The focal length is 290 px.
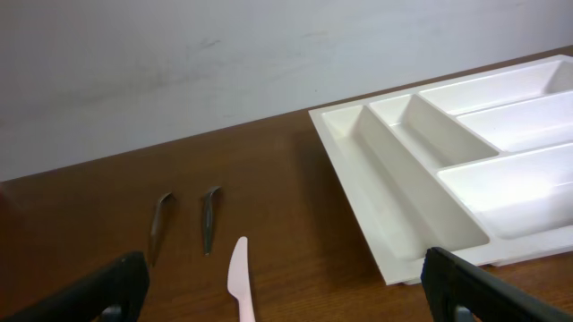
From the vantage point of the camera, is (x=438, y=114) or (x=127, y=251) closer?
(x=127, y=251)

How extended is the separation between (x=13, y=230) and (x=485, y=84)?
78.6 cm

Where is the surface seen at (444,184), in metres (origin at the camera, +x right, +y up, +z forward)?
(0.152, -0.022, 0.281)

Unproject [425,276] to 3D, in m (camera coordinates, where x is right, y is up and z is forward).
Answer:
(0.045, -0.037, 0.094)

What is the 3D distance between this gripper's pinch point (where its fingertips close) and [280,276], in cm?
20.8

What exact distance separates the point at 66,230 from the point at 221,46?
387 millimetres

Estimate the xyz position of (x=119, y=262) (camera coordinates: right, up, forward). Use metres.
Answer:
(-0.047, -0.028, 0.081)

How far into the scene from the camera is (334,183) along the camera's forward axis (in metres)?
0.39

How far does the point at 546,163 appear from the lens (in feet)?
0.99

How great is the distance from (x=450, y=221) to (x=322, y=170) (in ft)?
0.62

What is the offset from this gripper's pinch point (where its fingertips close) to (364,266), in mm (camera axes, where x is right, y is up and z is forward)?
(76, -67, 185)

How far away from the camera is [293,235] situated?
0.33 m

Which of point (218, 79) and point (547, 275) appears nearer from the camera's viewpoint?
point (547, 275)

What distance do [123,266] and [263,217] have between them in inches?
11.23

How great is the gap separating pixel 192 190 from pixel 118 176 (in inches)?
7.16

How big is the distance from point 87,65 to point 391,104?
531 mm

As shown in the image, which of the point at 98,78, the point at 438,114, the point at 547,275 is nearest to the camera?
the point at 547,275

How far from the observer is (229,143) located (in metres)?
0.55

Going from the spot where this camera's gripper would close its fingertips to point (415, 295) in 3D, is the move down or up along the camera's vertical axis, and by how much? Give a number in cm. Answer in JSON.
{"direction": "down", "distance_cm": 8.1}

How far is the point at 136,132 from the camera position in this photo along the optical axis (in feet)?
1.92

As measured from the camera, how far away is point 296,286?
0.28 m

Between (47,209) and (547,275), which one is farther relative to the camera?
(47,209)

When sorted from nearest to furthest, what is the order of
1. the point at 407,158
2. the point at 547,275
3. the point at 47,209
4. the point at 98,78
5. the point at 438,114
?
the point at 547,275 < the point at 407,158 < the point at 438,114 < the point at 47,209 < the point at 98,78

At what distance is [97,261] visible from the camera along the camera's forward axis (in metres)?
0.35

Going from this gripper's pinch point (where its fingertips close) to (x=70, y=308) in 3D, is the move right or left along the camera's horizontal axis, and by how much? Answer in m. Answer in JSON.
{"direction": "left", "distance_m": 0.046}

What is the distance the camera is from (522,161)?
298 millimetres

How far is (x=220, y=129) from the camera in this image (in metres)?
0.61
